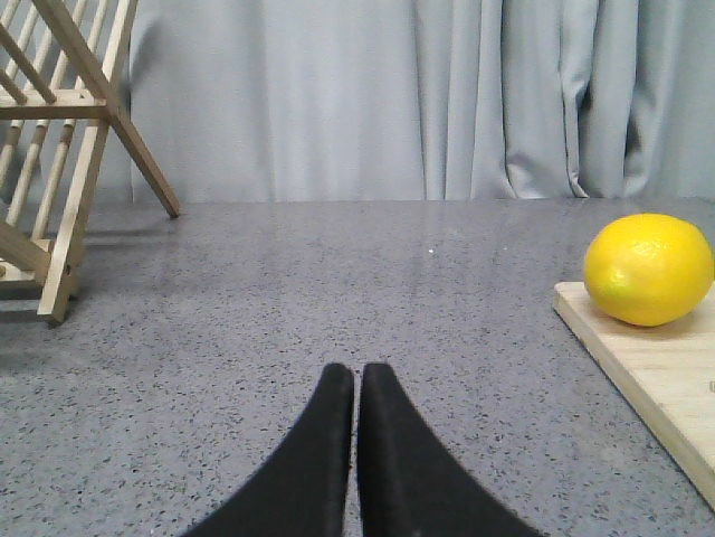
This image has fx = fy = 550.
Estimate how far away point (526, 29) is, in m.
0.640
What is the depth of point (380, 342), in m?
0.357
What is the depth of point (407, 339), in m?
0.362
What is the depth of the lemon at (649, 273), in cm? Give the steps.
Actual span ~ 6.7 cm
Endpoints: (649, 214), (649, 326)
Span in pixels = 326 - 214 = 112 px
Distance from the camera = focal length * actual span / span in pixels = 550 * 6.7 / 112 = 32.9 cm
